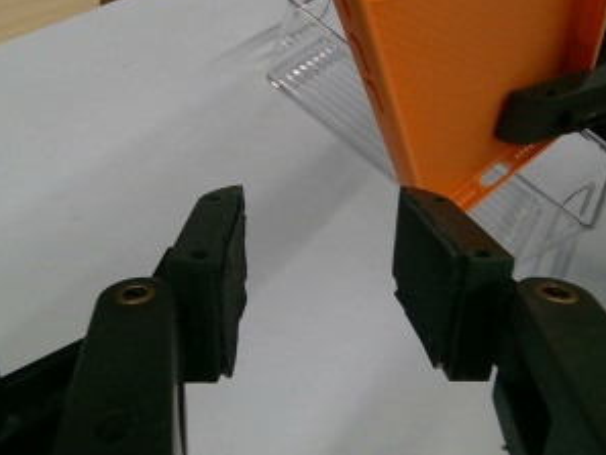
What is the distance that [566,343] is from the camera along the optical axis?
6.2 centimetres

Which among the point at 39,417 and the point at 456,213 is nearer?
the point at 39,417

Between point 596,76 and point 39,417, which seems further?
point 596,76

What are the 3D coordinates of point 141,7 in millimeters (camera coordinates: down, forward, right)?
(-184, 363, -135)

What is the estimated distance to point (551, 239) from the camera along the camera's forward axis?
33.1 centimetres

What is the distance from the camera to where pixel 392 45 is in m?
0.11

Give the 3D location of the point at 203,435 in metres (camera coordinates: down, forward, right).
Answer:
(0.106, 0.225, -0.051)

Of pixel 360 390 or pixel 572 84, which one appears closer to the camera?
pixel 572 84

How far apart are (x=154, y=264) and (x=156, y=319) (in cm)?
20.3

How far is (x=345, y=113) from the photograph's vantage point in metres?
0.37

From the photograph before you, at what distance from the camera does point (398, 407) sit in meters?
0.26

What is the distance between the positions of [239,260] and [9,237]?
20.9 cm

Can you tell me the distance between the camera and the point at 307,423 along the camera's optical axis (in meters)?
0.24

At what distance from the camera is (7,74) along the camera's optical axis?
0.29 metres

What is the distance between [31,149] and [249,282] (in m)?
0.16

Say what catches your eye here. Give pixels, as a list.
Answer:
- clear case [341, 92]

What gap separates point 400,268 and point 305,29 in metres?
0.36

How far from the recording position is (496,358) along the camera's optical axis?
82 millimetres
